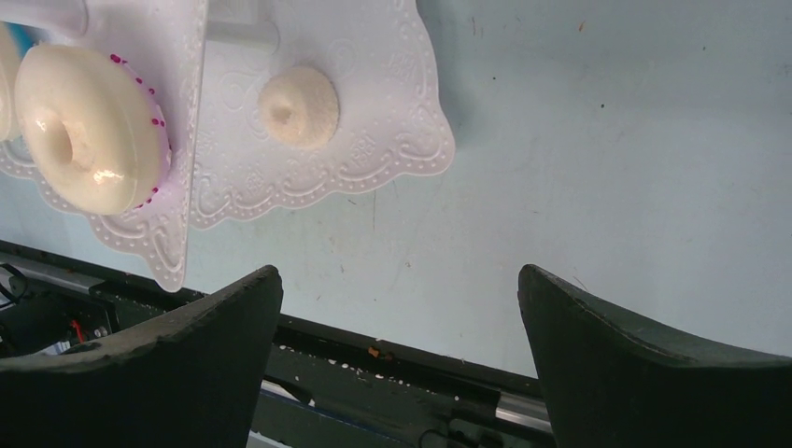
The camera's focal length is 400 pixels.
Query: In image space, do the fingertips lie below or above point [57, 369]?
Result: Above
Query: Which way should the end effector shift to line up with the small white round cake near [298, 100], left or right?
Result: left
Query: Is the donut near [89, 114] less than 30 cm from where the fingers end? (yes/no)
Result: Yes
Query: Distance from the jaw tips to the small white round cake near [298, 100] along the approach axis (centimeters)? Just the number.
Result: 15.0
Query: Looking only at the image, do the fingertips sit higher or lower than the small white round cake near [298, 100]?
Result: Lower
